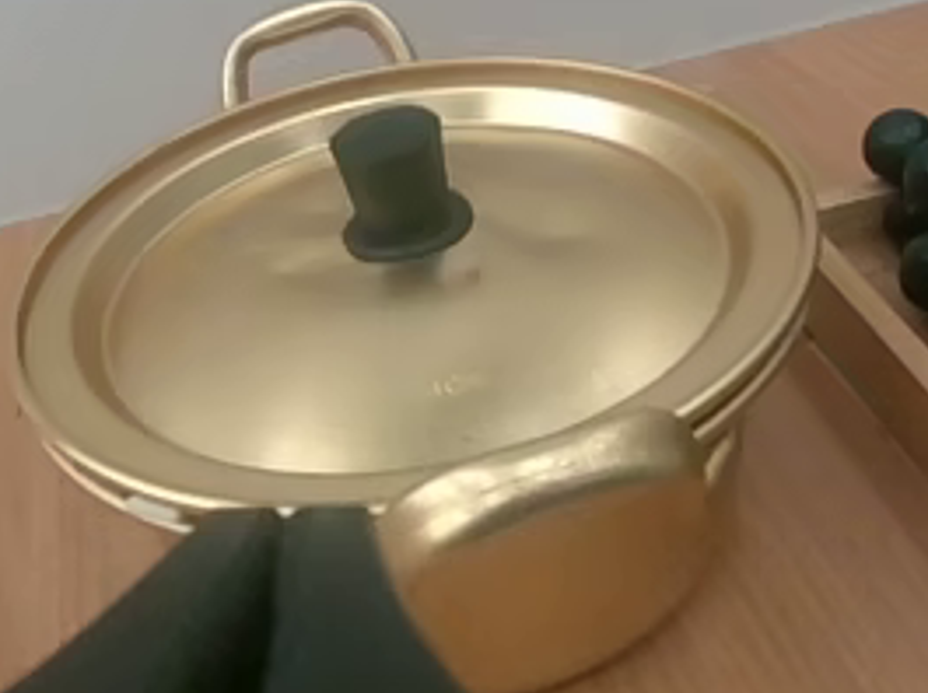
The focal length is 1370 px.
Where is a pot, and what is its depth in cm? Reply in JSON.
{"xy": [474, 299], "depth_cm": 26.7}
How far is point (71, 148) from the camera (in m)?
0.48
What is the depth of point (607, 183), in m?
0.30
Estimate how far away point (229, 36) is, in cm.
47.4
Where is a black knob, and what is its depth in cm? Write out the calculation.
Pixel: (390, 152)
Edge pixels: (379, 109), (416, 258)
Apparent size = sqrt((416 - 379)^2 + (258 - 109)^2) = 154 px
Real size ≈ 3.1 cm
Distance = focal length * real size / apparent size = 1370 * 3.1 / 154 = 27.6 cm
